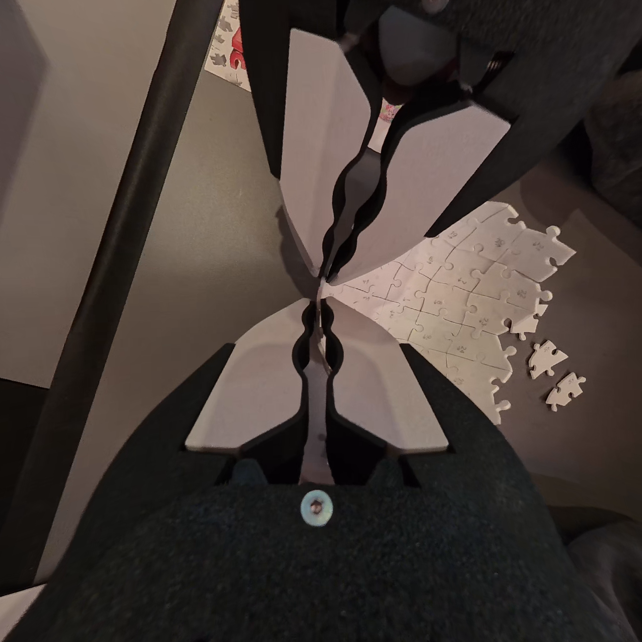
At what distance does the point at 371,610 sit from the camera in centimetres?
3.8

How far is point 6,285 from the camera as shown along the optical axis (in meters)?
0.158

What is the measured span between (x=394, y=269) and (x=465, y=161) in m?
0.104

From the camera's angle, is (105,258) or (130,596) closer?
(130,596)

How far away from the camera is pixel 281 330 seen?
102 millimetres

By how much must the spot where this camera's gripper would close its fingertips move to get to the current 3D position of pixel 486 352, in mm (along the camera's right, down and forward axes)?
(104, 29, 24)

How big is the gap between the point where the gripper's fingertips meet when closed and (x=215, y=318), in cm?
8.2

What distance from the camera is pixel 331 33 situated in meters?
0.068

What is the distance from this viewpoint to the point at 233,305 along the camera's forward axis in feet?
0.611

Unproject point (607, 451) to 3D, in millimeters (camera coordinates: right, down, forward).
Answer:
(285, 130, 269)

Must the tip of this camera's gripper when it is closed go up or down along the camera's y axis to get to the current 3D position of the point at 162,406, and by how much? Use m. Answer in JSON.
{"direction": "down", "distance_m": 0.033}

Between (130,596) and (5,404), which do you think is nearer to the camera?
(130,596)

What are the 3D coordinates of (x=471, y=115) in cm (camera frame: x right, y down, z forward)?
(4.0, -5.5, 7.2)

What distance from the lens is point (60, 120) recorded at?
0.158 m

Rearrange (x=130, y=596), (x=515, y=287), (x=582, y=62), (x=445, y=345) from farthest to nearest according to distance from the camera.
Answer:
(x=445, y=345) → (x=515, y=287) → (x=582, y=62) → (x=130, y=596)

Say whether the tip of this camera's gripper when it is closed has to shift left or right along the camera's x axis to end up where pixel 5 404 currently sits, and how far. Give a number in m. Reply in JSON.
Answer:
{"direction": "left", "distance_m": 0.189}

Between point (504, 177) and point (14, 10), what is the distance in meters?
0.269

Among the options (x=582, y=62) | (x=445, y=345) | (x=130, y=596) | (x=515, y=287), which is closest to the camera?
(x=130, y=596)

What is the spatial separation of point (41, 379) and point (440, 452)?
0.736 ft

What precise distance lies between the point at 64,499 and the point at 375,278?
24.8 cm

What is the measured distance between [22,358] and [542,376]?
0.392 m

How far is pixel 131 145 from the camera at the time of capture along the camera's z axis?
0.166 metres

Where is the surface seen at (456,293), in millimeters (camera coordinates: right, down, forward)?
(90, -19, 179)

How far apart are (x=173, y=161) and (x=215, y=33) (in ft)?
0.279

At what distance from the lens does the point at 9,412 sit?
0.163 meters

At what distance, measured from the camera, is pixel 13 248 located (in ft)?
0.518

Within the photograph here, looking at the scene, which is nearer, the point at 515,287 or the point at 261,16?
the point at 261,16
